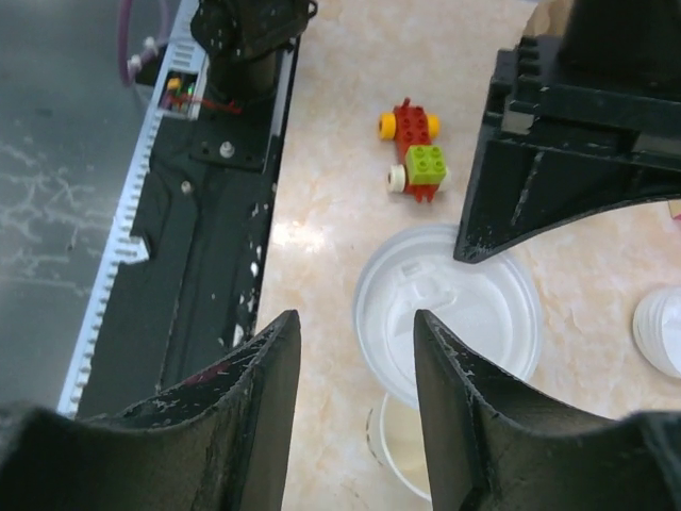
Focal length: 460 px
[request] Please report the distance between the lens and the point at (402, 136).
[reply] About 0.464 meters from the camera.
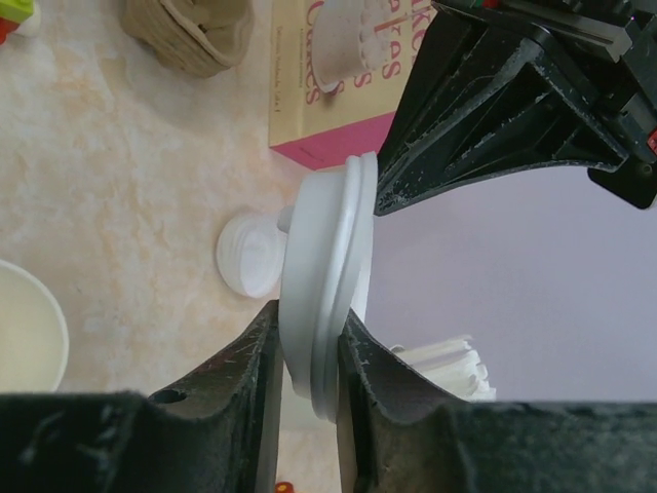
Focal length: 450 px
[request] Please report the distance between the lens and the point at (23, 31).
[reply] About 0.309 meters from the camera.
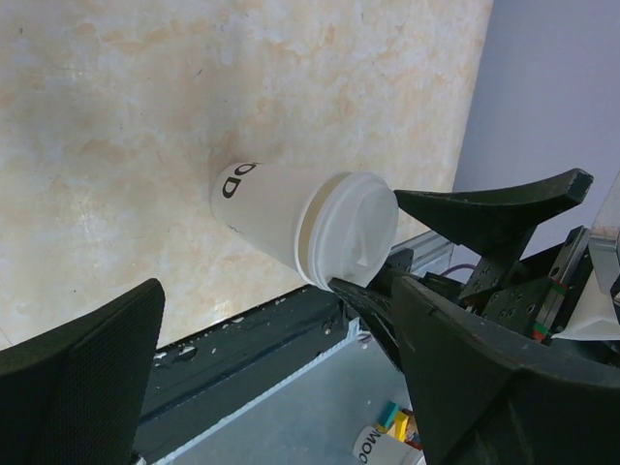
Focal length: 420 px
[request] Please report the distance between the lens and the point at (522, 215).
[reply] About 0.258 meters from the camera.
